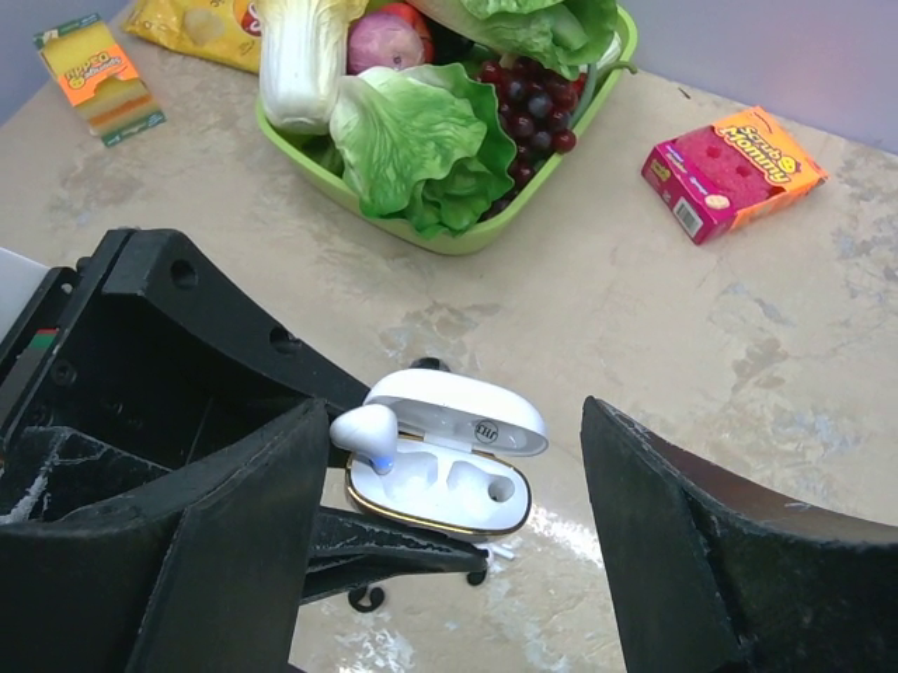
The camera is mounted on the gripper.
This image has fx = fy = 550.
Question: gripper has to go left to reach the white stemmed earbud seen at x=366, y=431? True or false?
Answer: true

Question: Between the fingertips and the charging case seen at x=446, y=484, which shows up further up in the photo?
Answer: the fingertips

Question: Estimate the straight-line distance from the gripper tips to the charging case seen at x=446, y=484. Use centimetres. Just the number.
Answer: 2.2

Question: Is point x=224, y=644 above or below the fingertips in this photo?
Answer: below

